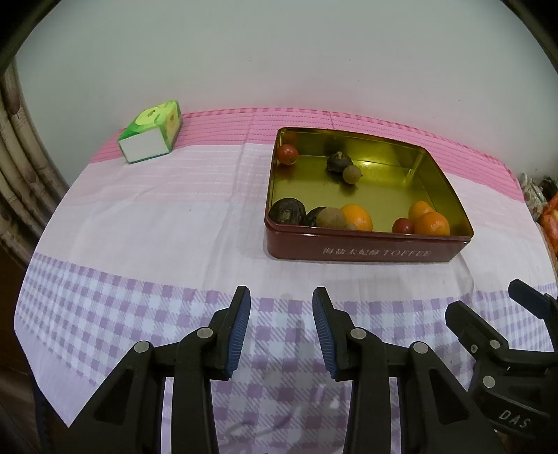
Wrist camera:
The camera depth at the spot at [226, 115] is 39.9 cm.
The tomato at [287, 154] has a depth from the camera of 27.4 cm.
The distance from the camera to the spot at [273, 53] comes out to 31.3 cm.
